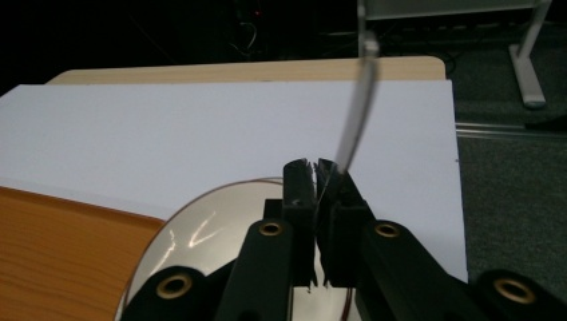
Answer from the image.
Judge whether the spot at <51, 264> lies more than 0.6 meters away from the camera.
Answer: No.
If I'm looking through this camera, how far away is the spot at <71, 272> (m)? Just the number.
Answer: 0.248
Distance of the spot at <18, 211> from the lens (m)? Just the number.
Answer: 0.320
the camera and the spot at <64, 75> less than 0.38 meters apart?
Answer: No.
Who's farther from the camera here, the spot at <209, 44> or the spot at <373, 27>?
Answer: spot at <373, 27>
How much distance separates the camera from the spot at <548, 131> (m)? Just the number.
Answer: 1.082
Report the point-to-point distance between the spot at <51, 264> and the spot at <373, 27>. Report lengths in m. Just the number.
Answer: 1.838
